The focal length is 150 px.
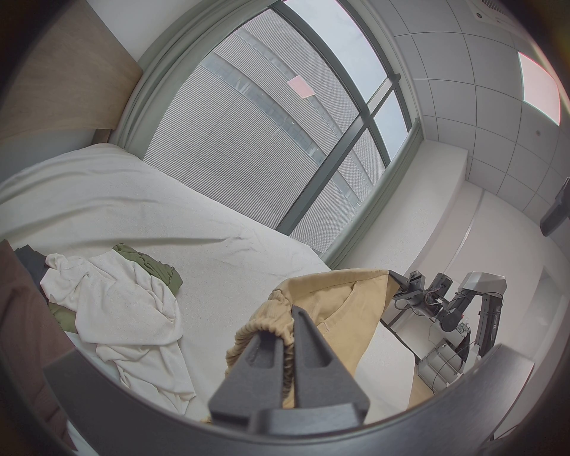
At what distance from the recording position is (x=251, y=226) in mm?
1073

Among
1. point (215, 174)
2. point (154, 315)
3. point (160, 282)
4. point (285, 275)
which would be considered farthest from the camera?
point (215, 174)

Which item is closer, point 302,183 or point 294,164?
point 294,164

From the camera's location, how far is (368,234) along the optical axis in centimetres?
199.6

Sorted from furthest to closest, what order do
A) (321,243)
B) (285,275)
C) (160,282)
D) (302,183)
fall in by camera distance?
(321,243) > (302,183) > (285,275) > (160,282)

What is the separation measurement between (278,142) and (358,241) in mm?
1643

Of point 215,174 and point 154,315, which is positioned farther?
point 215,174

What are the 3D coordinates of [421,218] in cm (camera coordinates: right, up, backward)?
(178.6, 12.7, -158.8)

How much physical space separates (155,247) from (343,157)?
5.251 feet

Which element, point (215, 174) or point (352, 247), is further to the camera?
point (352, 247)

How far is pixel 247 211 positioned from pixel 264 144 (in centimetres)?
59.4

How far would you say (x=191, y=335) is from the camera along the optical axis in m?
0.23

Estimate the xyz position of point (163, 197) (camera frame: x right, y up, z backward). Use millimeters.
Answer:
(-524, 131, -555)

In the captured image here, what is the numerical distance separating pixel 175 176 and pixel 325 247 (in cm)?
179.4

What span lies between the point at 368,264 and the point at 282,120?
1943mm

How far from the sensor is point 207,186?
3.583 ft

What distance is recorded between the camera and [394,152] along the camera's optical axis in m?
1.84

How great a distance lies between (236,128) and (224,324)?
1196 mm

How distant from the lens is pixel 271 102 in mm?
993

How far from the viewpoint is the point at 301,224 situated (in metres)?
1.60

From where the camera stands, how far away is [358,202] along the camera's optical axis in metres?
1.89

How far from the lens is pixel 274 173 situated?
131.3cm

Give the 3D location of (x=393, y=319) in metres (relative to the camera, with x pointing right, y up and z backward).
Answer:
(1.639, -1.369, -1.782)
